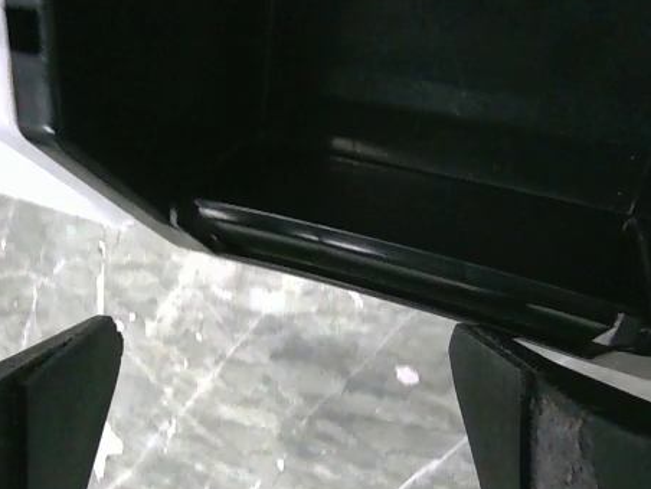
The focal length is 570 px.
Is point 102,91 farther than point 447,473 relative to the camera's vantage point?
No

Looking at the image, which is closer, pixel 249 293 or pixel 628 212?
pixel 628 212

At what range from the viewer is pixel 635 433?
2.87 inches

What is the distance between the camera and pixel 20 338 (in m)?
0.24

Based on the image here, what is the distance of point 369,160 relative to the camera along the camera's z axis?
15.4cm

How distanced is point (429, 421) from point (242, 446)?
76 mm

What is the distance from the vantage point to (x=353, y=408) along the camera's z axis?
190 millimetres

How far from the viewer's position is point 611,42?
0.418 feet

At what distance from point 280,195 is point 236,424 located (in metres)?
0.11

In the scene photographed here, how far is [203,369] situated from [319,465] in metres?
0.06

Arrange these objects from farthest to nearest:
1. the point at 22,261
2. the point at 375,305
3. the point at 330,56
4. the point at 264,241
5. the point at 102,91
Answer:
the point at 22,261, the point at 375,305, the point at 330,56, the point at 264,241, the point at 102,91

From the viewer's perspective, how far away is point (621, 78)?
0.13 metres

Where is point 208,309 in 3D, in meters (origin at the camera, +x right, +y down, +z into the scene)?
(-0.041, 0.023, 0.196)

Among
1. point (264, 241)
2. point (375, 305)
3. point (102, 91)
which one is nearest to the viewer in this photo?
point (102, 91)

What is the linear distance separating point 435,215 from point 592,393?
0.05 m

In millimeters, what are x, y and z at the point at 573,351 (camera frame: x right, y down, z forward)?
(50, 21, 115)

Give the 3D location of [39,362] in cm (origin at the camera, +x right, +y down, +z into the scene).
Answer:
(-5.5, 2.3, 10.7)

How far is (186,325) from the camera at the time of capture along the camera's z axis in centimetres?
20.3

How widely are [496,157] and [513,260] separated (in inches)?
1.43

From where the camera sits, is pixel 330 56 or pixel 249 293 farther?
pixel 249 293

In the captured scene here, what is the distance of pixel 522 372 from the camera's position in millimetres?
104

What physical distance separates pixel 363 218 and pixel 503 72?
4.9 centimetres

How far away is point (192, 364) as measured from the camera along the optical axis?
0.684 ft
